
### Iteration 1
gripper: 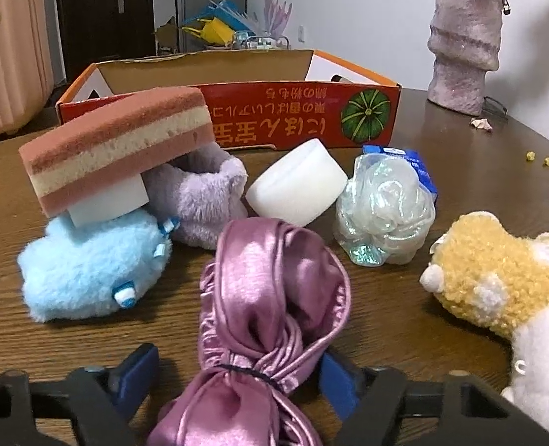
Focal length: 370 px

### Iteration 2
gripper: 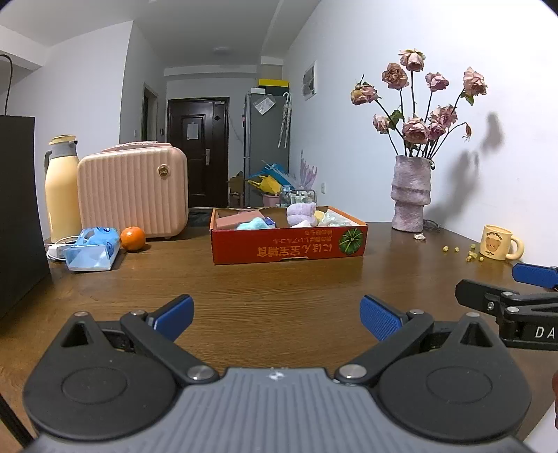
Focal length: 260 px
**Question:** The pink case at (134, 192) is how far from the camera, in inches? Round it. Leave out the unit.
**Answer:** 23

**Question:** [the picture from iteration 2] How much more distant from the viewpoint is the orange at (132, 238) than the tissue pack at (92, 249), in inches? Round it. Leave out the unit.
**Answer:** 5

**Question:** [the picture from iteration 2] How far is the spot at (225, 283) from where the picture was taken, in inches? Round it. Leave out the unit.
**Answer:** 17

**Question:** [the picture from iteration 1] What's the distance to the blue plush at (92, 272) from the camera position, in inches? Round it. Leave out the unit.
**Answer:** 6

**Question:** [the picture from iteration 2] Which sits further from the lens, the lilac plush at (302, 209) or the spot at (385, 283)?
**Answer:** lilac plush at (302, 209)

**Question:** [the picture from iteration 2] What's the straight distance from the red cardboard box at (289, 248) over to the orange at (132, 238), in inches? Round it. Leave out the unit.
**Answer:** 14

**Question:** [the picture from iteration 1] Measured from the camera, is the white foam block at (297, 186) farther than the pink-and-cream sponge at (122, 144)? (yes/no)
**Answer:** yes

